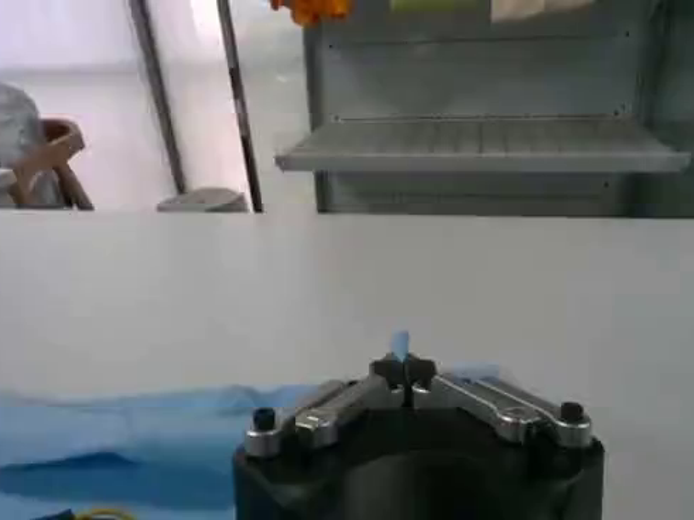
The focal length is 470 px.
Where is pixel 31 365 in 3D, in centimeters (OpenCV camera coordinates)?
(-22.3, 7.5, 35.2)

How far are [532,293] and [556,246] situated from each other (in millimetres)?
97

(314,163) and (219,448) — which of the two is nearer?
(219,448)

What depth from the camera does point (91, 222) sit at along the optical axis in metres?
0.62

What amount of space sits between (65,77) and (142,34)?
0.42 meters

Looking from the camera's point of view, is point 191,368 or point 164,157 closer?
point 191,368

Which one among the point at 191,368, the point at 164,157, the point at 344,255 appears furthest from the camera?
the point at 164,157

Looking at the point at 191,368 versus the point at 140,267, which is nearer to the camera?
the point at 191,368

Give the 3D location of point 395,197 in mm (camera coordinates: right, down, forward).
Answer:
(154, -196, 1464)

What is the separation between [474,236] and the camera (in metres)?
0.48

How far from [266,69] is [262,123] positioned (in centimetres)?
18.4

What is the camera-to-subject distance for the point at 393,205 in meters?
1.47

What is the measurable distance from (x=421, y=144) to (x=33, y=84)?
1699mm

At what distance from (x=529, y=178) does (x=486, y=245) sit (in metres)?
0.97

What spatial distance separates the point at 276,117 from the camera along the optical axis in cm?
170.0

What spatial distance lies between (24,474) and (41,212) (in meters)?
0.51

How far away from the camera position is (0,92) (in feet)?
5.20

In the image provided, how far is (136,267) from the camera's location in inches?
19.14

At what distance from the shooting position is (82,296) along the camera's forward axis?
0.44 meters

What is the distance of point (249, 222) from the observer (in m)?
0.57

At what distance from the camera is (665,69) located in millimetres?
1111

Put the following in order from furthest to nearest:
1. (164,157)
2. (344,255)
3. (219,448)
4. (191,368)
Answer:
(164,157) > (344,255) > (191,368) > (219,448)

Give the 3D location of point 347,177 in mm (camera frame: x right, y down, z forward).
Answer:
(4, -258, 1482)
